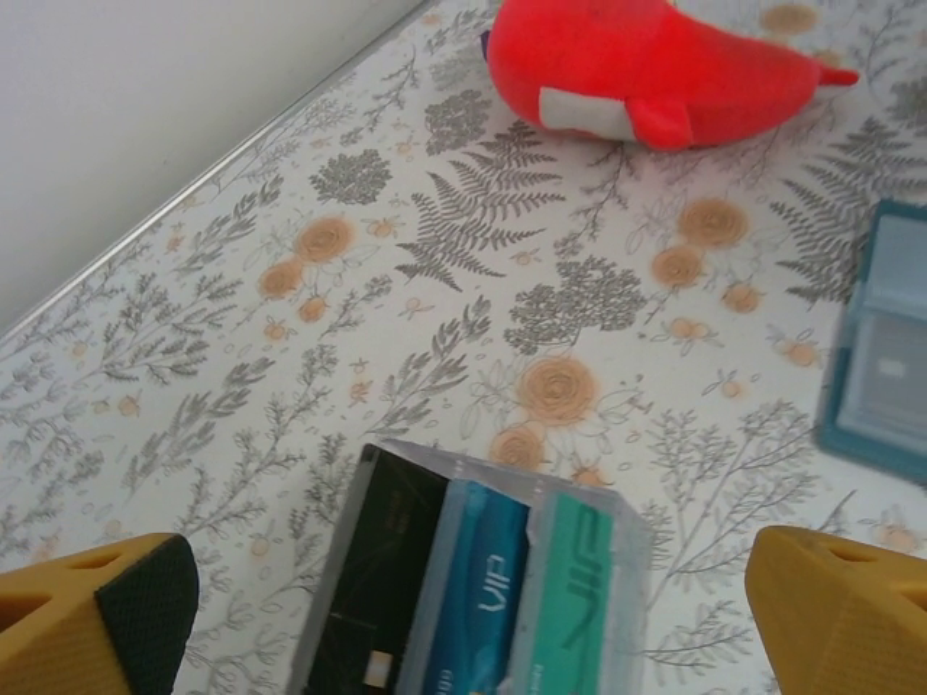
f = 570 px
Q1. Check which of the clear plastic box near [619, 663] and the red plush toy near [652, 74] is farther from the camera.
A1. The red plush toy, I'd say.

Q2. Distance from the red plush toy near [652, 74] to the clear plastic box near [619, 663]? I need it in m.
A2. Estimated: 0.308 metres.

